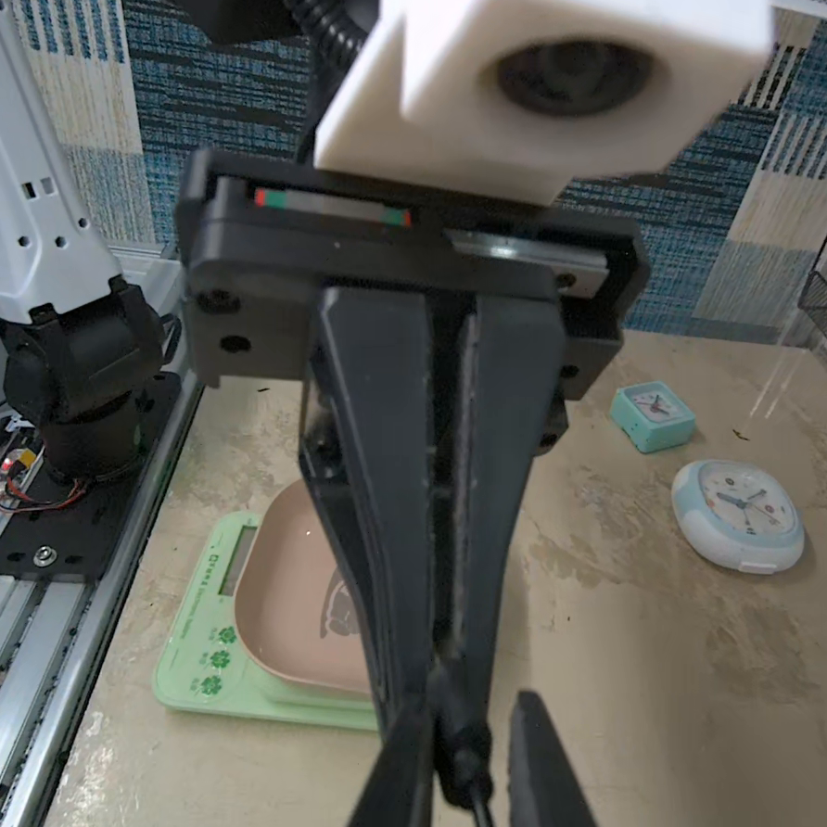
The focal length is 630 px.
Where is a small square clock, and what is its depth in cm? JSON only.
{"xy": [654, 417], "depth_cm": 60.6}
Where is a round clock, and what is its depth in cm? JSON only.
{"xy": [734, 510], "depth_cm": 53.1}
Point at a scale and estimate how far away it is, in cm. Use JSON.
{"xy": [209, 676], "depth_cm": 37.2}
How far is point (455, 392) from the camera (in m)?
0.132
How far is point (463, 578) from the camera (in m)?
0.117
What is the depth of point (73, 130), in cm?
65.6
